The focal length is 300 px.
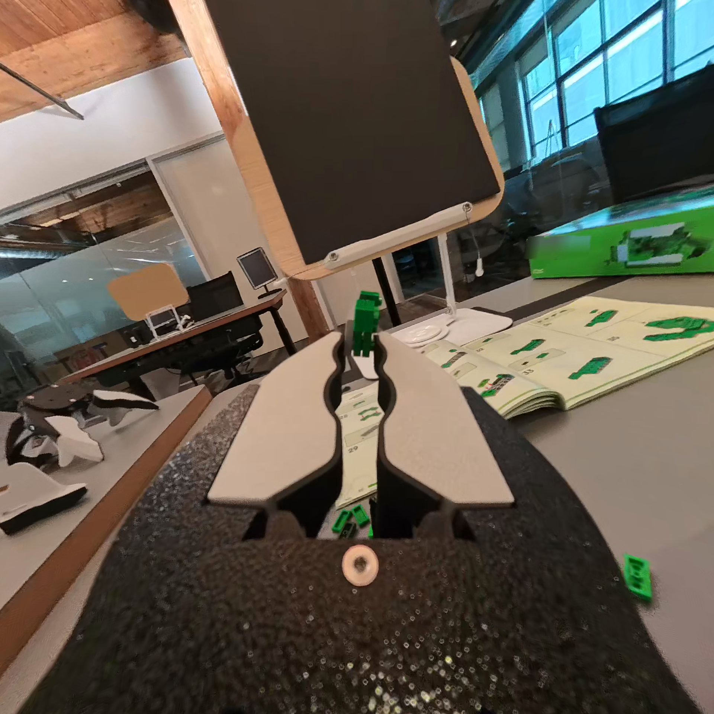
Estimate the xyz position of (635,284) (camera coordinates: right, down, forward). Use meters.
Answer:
(0.376, -0.098, 0.404)

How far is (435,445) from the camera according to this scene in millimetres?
75

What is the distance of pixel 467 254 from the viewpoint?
304.7 cm

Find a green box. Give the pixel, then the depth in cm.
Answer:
(626, 247), 42.1 cm

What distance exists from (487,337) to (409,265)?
12.953ft

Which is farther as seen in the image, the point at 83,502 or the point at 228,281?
the point at 228,281

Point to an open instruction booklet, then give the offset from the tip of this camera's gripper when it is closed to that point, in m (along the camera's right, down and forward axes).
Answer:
(560, 359), offset (0.201, 0.011, 0.152)

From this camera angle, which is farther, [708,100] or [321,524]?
[708,100]

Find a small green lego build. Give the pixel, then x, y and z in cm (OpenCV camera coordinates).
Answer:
(366, 320), at (0.4, -1.5, 12.2)

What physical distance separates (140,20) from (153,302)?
3152 mm

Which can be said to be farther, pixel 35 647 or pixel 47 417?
pixel 47 417

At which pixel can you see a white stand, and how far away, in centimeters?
(471, 324), 46.5 centimeters

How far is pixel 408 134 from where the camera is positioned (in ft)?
1.34

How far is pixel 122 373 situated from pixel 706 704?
7.043 feet

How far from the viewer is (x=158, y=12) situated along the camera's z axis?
250.6 centimetres

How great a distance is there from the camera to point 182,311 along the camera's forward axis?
2635 mm

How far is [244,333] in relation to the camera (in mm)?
1666

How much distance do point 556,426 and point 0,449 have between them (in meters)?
3.26

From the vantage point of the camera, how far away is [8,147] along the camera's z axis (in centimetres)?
298.1

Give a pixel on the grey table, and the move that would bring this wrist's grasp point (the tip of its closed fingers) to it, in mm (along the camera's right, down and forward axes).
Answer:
[618, 483], offset (147, 80, 25)

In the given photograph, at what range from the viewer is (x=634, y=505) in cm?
15.6

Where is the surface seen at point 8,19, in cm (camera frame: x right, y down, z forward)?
(-286.6, -277.5, 246.3)
